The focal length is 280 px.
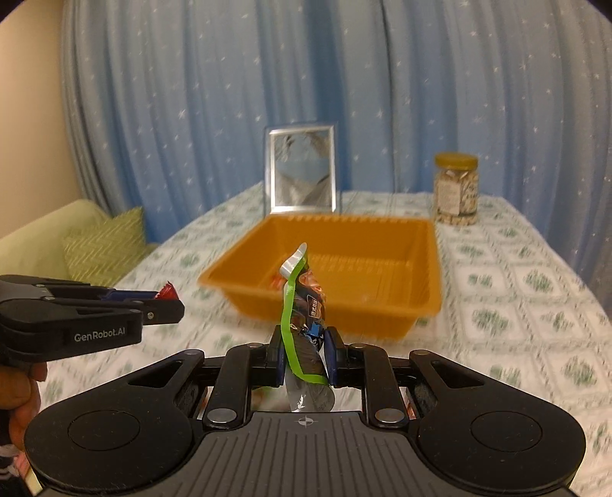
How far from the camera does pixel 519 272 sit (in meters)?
0.35

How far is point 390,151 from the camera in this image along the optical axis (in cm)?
74.1

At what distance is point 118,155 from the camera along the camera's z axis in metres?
1.08

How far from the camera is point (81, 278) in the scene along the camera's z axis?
86.0 centimetres

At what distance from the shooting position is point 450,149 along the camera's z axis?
725 millimetres

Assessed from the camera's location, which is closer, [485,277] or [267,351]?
[267,351]

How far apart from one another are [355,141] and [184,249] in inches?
21.01

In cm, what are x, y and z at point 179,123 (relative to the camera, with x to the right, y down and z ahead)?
(-45.5, -51.5, 88.1)

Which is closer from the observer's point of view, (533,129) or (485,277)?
(485,277)

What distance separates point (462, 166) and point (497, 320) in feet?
1.08

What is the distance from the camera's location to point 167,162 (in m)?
1.05

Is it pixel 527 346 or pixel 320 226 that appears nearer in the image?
pixel 527 346

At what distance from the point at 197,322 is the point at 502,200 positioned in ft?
2.59

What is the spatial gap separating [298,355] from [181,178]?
1.07m

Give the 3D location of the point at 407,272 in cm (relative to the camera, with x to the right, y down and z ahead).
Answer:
(15.1, 1.1, 40.3)

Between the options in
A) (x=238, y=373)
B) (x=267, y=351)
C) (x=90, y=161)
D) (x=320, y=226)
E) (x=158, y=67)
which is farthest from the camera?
(x=90, y=161)

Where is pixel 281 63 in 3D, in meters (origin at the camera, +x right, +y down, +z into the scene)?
(-0.072, -0.613, 0.713)

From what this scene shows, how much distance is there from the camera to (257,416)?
5.7 centimetres

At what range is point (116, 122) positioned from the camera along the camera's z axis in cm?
101.3

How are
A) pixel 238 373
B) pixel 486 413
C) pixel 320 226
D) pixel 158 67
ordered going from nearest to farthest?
pixel 486 413
pixel 238 373
pixel 320 226
pixel 158 67

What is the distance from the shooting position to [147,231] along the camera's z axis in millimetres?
1205

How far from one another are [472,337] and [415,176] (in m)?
0.62

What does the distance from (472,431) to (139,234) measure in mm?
1143
